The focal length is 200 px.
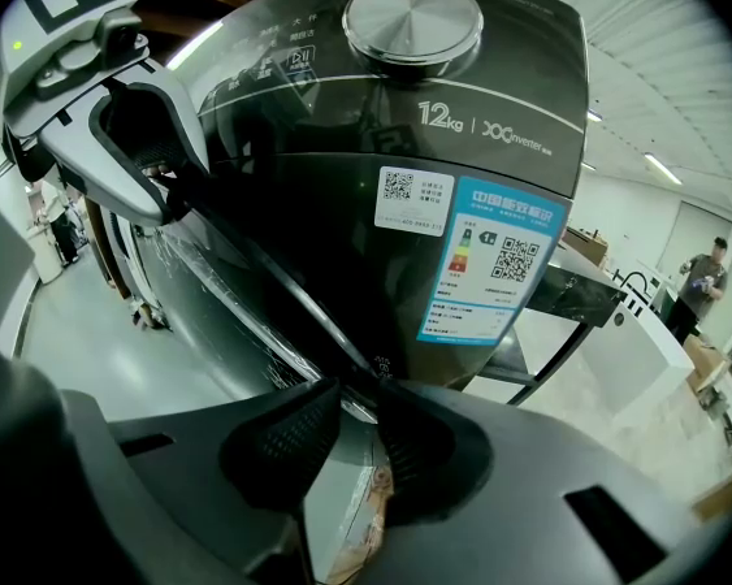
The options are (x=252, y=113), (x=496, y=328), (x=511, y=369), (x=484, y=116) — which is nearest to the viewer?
(x=484, y=116)

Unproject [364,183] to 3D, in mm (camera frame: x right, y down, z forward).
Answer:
(0, -62, 104)

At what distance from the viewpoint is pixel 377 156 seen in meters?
0.094

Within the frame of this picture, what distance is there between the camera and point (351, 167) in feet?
0.329

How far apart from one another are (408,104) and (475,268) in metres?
0.100

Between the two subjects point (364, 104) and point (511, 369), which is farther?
point (511, 369)

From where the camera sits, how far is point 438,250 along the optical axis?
4.47 inches

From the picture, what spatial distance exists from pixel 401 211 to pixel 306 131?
76 mm

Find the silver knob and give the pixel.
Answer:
(412, 17)

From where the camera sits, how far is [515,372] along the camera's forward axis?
79.7 cm

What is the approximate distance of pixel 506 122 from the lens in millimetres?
68

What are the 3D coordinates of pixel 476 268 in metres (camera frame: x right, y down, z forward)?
(0.069, -0.014, 0.114)

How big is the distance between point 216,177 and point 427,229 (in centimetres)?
17.4

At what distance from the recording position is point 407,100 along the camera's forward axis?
0.074m

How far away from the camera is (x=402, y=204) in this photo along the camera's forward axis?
4.12 inches

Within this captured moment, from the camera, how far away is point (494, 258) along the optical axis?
4.26 inches

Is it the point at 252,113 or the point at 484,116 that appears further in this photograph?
the point at 252,113

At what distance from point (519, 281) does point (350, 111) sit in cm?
14.6
